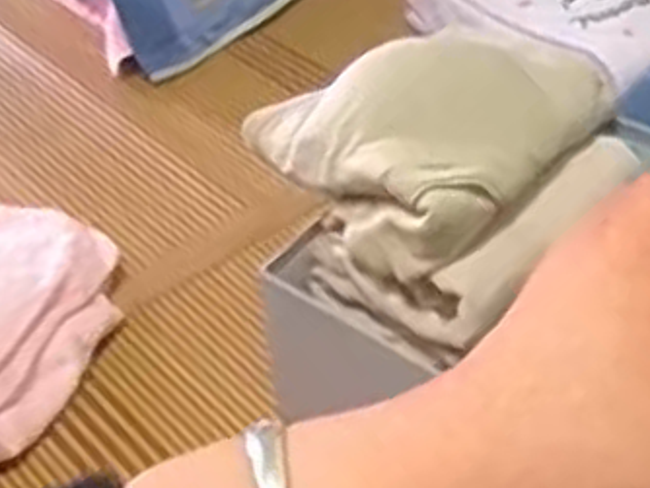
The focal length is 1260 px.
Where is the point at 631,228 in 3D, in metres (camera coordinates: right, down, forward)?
(0.061, -0.003, 0.247)

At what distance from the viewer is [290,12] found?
1093 millimetres

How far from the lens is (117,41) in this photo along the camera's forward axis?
1.02 metres

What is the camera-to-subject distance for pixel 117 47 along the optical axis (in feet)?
3.35

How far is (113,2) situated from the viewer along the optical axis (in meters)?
1.04

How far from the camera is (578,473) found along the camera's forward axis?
227 millimetres

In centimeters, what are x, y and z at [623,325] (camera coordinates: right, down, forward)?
(5.5, 1.5, 23.1)

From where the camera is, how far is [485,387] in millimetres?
237

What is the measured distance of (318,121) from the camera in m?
0.68

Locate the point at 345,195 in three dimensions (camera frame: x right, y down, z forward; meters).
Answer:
(0.011, -0.026, 0.661)

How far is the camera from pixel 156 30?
1022mm

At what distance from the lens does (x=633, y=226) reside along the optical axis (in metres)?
0.25
